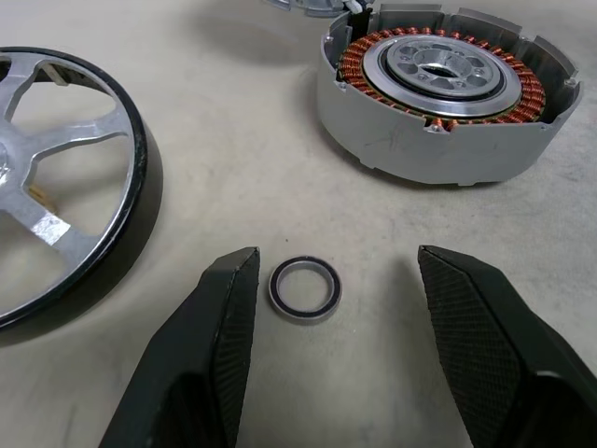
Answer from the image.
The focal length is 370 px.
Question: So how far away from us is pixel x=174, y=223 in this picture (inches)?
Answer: 4.5 in.

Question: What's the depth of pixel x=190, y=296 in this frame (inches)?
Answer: 3.3 in.

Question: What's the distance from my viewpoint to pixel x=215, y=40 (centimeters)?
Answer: 18.6 cm.

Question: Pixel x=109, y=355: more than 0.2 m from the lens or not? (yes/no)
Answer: No.

